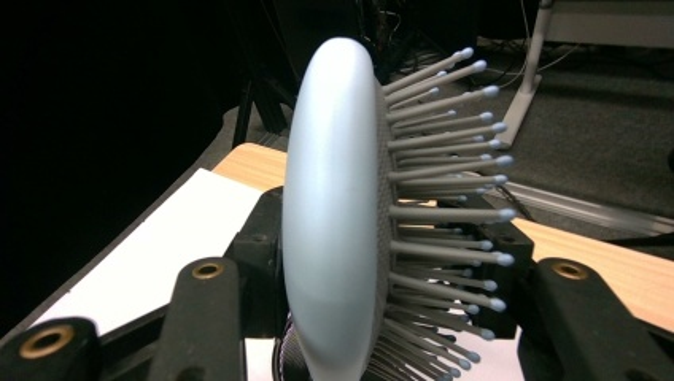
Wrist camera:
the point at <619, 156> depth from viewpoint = 47.1 inches
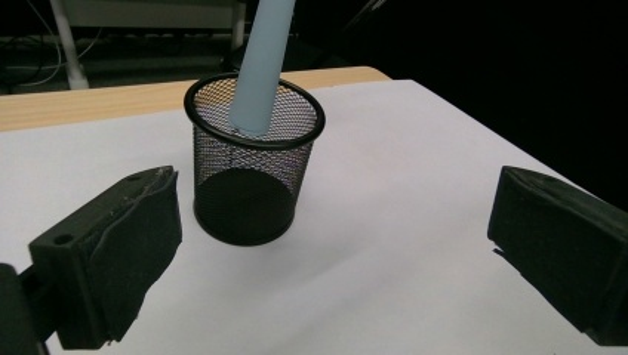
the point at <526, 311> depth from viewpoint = 10.1 inches
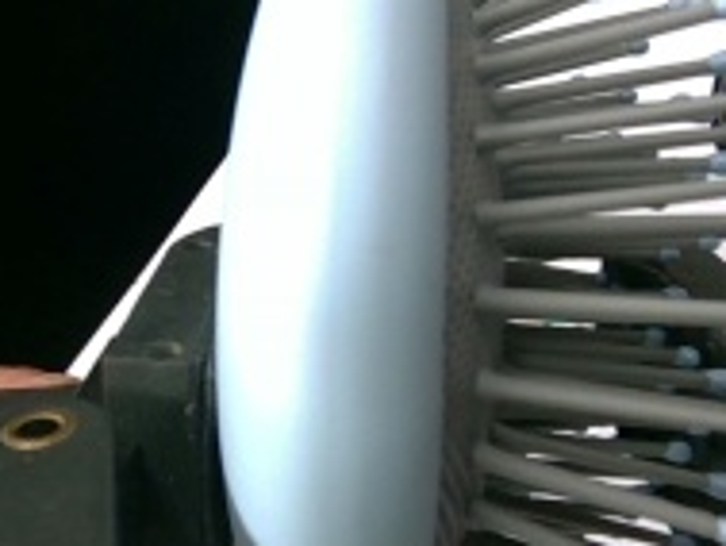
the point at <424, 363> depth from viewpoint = 2.4 inches
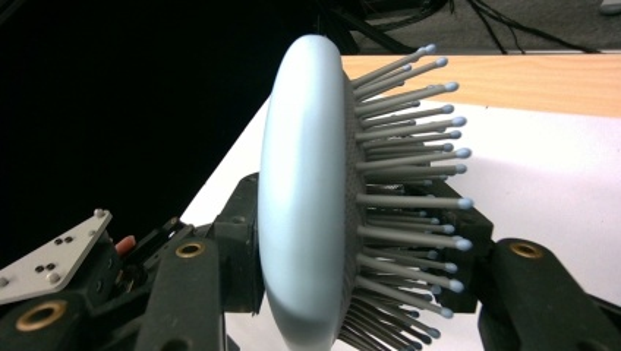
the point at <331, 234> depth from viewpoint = 2.4 inches
